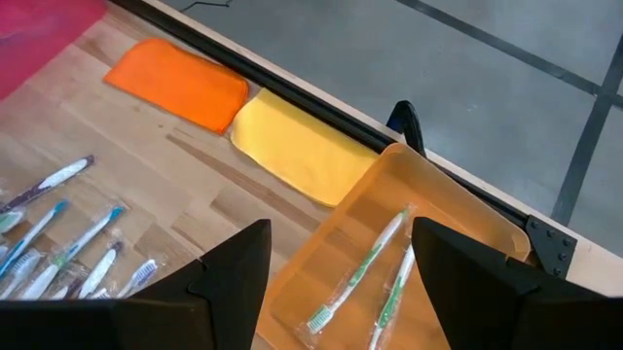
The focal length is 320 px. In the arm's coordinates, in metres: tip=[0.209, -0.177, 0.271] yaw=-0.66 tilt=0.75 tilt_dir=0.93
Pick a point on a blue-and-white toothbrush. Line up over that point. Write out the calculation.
Blue-and-white toothbrush: pixel (37, 288)
Where the gripper would land: (330, 281)
Error right in the picture ≈ -0.328 m
Error up in the picture ≈ -0.009 m
Picture right, in the arm's axes = (cos(yaw), sin(yaw)) = (cos(-0.66), sin(-0.66)) = (0.790, -0.613)
Picture up, in the arm's axes = (-sin(yaw), cos(yaw)) = (0.613, 0.790)
Move = error right × picture right + error up × picture up = -0.328 × (0.790, -0.613) + (-0.009) × (0.613, 0.790) = (-0.265, 0.194) m
Target = tip + move = (0.209, -0.177) + (-0.265, 0.194) = (-0.056, 0.017) m
Distance to move = √((-0.265)² + 0.194²) = 0.328 m
Lined up to begin with (within 0.02 m)? 0.328 ≥ 0.02, so no
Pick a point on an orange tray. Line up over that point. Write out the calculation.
Orange tray: pixel (403, 180)
Where the gripper would land: (330, 281)
Error right in the picture ≈ 0.095 m
Error up in the picture ≈ 0.123 m
Picture right, in the arm's axes = (cos(yaw), sin(yaw)) = (cos(-0.66), sin(-0.66)) = (0.790, -0.613)
Picture up, in the arm's axes = (-sin(yaw), cos(yaw)) = (0.613, 0.790)
Move = error right × picture right + error up × picture up = 0.095 × (0.790, -0.613) + 0.123 × (0.613, 0.790) = (0.150, 0.039) m
Target = tip + move = (0.209, -0.177) + (0.150, 0.039) = (0.359, -0.138) m
Distance to move = √(0.150² + 0.039²) = 0.155 m
Lined up to begin with (within 0.02 m)? 0.155 ≥ 0.02, so no
